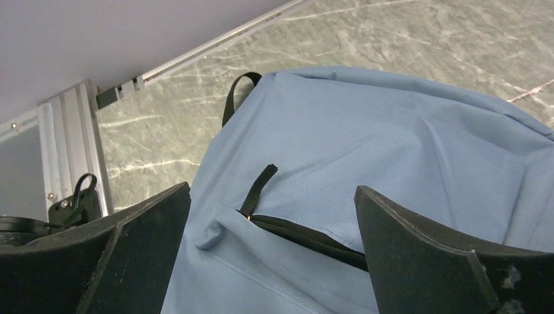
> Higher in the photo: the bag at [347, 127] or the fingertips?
the bag at [347, 127]
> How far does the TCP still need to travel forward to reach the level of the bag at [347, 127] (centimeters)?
9.5 centimeters
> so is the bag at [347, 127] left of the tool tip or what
no
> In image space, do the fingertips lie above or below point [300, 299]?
above
